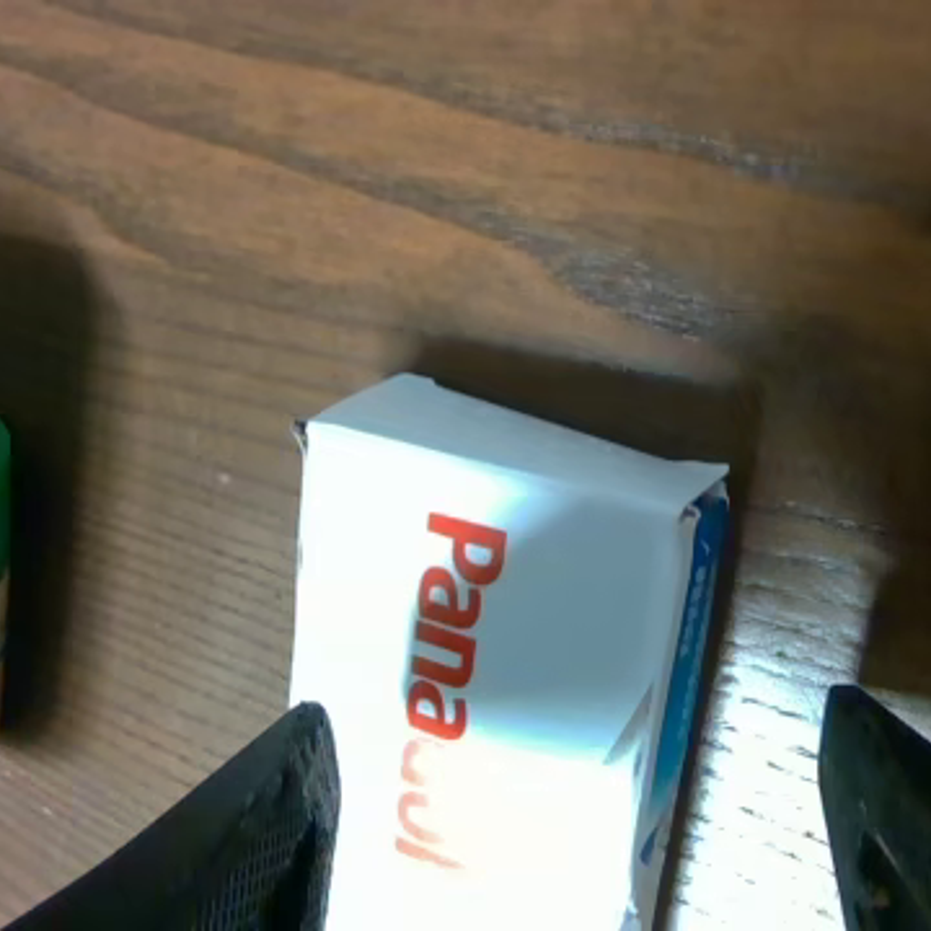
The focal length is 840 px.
**What translation, sideways and vertical only, points the jaws at the box at [508, 541]?**
6 mm left, then 23 mm up.

**Project the fingertip-to-box at [508, 541] vector onto the approach axis: how long is it?**
11 mm.

